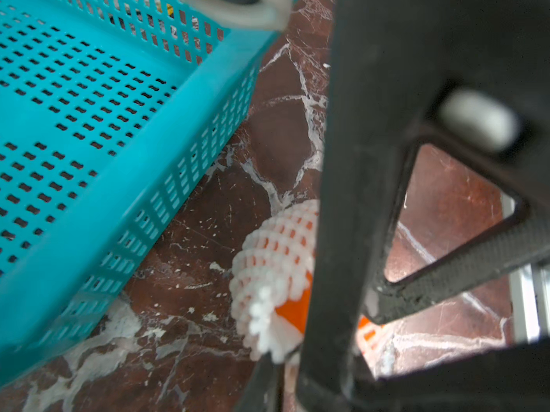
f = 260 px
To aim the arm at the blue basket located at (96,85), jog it seventeen centimetres to the left and seven centimetres up.
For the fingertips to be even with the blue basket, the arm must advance seventeen centimetres.
